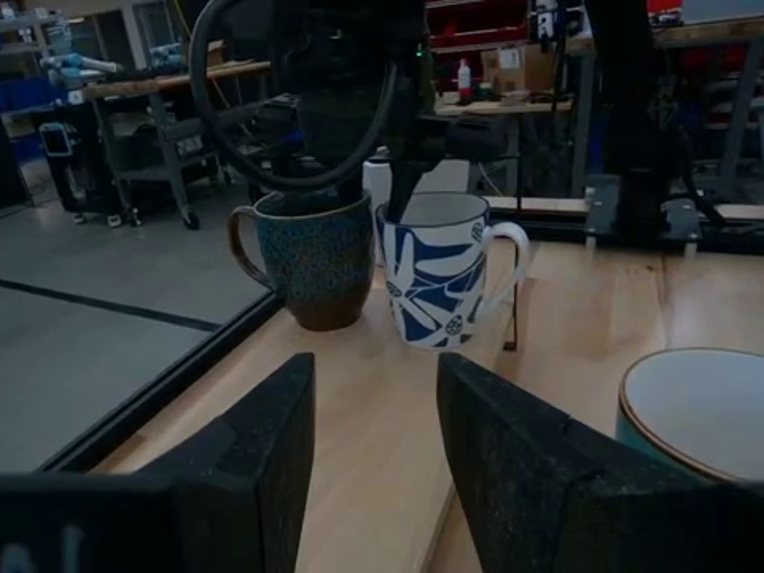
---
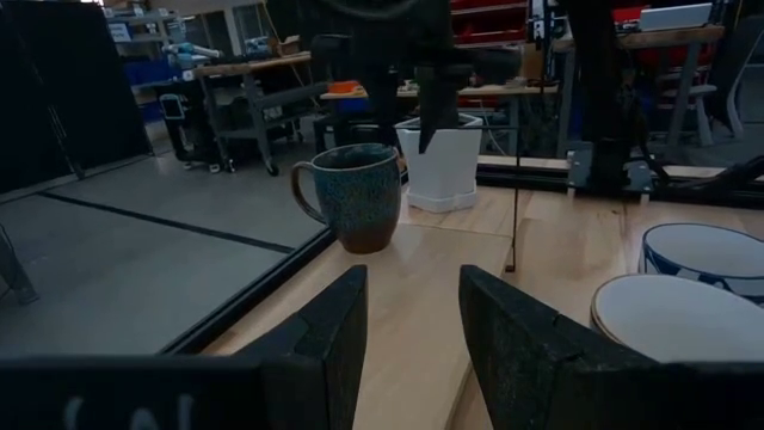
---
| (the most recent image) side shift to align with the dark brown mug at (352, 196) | left: 4.5 cm |
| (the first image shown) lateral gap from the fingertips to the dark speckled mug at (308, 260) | left: 3.5 cm |
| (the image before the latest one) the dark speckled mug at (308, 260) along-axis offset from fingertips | 29.7 cm |
